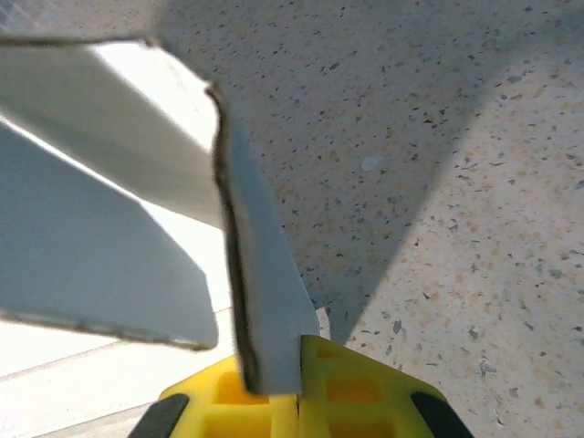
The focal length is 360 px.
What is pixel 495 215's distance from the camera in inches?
5.43

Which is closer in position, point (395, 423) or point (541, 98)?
point (395, 423)

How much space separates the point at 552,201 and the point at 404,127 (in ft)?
0.218

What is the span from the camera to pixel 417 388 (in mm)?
64

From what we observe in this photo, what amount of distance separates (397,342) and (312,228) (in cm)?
6.0

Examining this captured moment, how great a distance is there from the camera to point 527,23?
0.528 ft

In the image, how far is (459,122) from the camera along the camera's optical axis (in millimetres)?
156

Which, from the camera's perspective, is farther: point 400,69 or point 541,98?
point 400,69

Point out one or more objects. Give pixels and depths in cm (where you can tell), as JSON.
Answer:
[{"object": "speckled tabletop", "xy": [438, 164], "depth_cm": 15.3}, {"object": "paper box", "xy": [100, 246]}]

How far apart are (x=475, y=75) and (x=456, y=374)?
0.128m

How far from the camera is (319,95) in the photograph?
0.187 meters

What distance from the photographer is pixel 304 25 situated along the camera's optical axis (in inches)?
8.26

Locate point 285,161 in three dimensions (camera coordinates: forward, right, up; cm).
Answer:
(18.1, -0.4, 3.1)

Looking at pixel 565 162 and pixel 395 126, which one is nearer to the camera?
pixel 565 162

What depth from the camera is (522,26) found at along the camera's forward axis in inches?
6.35

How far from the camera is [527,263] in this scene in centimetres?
12.9

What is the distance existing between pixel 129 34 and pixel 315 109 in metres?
0.184

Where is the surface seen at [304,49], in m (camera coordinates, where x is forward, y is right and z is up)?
(0.203, 0.006, 0.099)
